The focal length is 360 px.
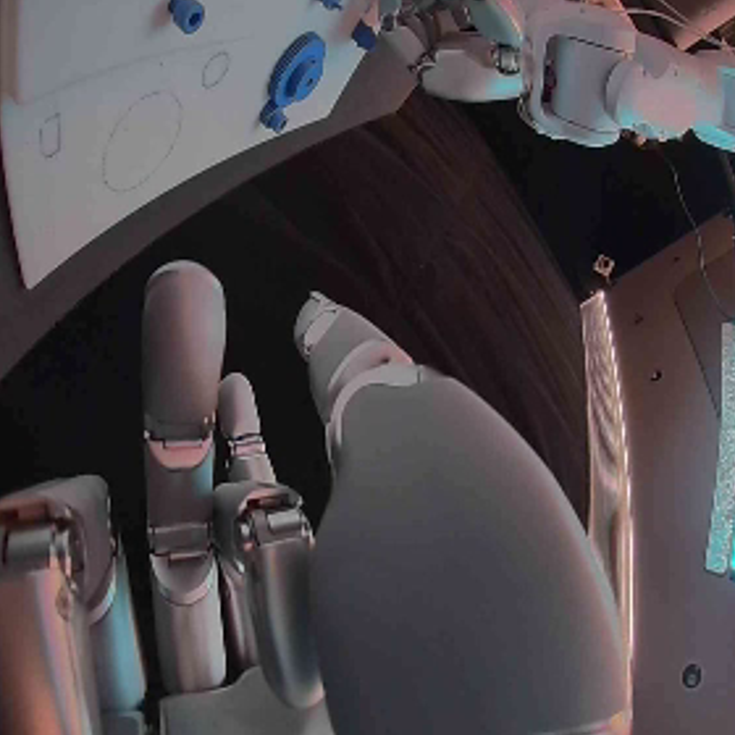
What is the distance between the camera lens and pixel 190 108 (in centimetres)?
21.2

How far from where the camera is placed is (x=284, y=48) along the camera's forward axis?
254 millimetres

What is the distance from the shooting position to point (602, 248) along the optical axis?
2.766 metres

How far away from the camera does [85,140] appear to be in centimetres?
14.5

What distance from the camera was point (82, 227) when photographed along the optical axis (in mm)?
186

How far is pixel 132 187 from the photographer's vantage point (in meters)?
0.211

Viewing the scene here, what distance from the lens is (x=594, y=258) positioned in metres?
2.836

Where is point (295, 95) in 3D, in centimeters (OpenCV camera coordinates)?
(-6.1, -20.1, 29.1)

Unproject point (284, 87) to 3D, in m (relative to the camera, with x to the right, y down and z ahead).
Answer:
(-0.068, -0.203, 0.282)

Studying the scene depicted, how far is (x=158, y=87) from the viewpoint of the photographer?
0.562ft

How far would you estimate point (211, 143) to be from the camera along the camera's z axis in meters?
0.265
